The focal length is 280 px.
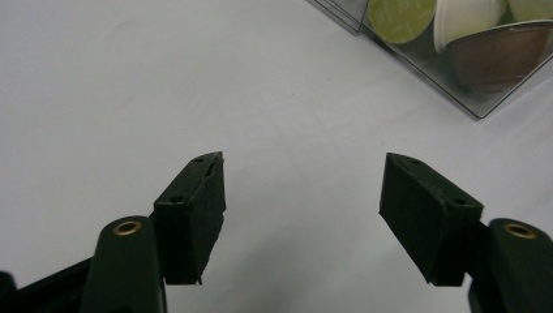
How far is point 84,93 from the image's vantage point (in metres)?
0.24

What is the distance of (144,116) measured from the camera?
0.789 ft

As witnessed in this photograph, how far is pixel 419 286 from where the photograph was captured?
19.6 cm

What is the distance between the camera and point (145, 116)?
24.1 centimetres

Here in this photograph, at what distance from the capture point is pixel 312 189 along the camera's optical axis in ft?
0.74

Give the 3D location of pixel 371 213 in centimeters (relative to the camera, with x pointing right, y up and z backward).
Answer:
(7.5, -4.5, -22.0)

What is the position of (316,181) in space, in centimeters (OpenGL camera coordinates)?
(3.3, -2.1, -23.0)

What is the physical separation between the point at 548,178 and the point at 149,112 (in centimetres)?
38.0

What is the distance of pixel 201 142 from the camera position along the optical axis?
0.779 feet

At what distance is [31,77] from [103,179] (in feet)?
0.42

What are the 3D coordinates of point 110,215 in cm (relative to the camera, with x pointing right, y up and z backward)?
(-11.3, -4.1, -19.2)

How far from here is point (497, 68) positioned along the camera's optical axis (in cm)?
26.1

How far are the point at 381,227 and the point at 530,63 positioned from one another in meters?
0.20

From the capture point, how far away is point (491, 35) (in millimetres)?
253

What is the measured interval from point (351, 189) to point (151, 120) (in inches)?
6.96

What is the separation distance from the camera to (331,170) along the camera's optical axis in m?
0.24
